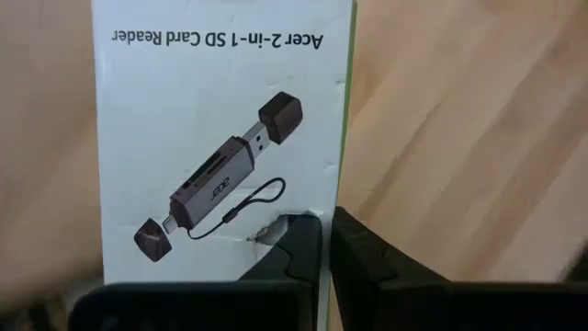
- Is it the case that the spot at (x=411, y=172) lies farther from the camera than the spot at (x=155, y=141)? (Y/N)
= Y
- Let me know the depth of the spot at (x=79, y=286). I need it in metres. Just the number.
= 0.190
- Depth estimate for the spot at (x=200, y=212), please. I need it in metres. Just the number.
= 0.097
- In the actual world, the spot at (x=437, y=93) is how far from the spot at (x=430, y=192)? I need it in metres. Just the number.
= 0.084
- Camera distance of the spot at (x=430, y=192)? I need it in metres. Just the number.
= 0.254
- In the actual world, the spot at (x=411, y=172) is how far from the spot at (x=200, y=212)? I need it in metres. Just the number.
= 0.199
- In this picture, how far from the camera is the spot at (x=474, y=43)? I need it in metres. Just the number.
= 0.251
